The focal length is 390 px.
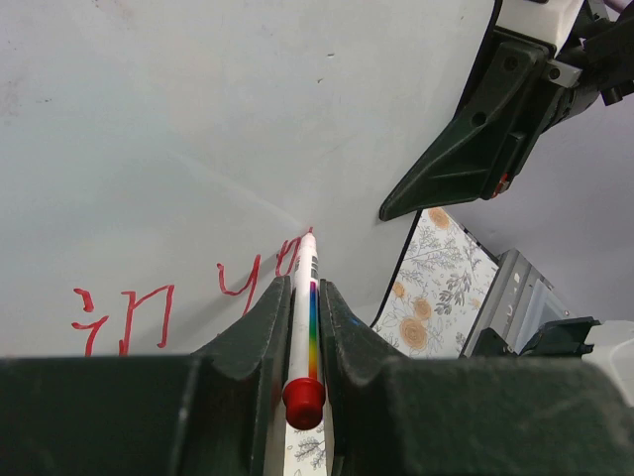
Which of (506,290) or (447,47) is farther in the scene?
(506,290)

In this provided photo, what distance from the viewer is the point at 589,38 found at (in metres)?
0.248

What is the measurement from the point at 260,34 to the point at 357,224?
0.136m

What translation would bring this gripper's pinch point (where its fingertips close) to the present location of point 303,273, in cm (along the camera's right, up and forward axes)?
(-0.1, 0.5, 0.7)

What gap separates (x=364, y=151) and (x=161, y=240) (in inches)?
4.33

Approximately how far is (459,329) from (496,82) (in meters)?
0.356

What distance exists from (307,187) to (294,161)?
0.020 m

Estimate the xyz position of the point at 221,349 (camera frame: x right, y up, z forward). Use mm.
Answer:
(-18, -23, 81)

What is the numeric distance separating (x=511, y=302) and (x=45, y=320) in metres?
0.600

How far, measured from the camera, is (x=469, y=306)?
0.530 m

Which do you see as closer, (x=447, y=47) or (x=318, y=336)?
(x=318, y=336)

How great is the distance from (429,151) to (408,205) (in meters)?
0.037

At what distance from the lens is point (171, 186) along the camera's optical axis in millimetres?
144

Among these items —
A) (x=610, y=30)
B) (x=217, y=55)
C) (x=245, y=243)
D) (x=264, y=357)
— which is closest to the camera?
(x=264, y=357)

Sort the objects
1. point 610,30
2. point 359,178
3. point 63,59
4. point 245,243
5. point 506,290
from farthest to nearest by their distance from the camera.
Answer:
point 506,290, point 610,30, point 359,178, point 245,243, point 63,59

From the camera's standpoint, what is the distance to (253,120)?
0.488 feet

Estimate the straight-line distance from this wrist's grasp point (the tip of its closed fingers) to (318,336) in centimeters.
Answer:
3.9

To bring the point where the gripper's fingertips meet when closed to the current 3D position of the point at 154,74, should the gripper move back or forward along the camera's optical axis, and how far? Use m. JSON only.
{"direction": "back", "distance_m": 0.034}

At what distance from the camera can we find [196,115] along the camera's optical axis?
133mm

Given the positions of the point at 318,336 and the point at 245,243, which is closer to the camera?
the point at 318,336

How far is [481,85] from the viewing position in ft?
0.738

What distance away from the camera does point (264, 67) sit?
138mm

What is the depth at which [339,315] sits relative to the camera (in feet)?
0.341

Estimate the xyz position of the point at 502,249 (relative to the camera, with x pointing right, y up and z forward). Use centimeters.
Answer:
(33.0, -1.3, 65.9)

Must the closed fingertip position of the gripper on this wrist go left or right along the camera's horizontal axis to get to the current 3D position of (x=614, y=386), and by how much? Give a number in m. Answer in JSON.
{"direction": "right", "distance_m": 0.028}

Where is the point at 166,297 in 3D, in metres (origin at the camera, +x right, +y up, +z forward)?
(-0.065, -0.026, 0.176)

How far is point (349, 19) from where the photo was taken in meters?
0.148
